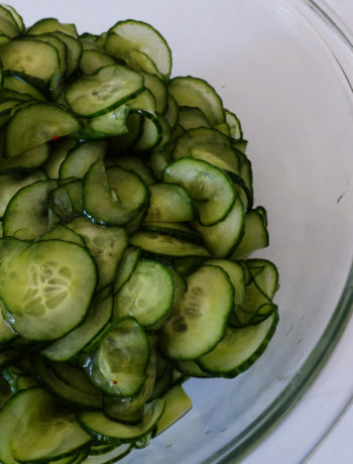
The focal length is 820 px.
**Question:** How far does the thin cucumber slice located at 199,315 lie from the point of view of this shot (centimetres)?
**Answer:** 32.8 cm

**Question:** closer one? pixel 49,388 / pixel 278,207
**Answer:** pixel 49,388

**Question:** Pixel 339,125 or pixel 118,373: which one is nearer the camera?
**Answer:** pixel 118,373

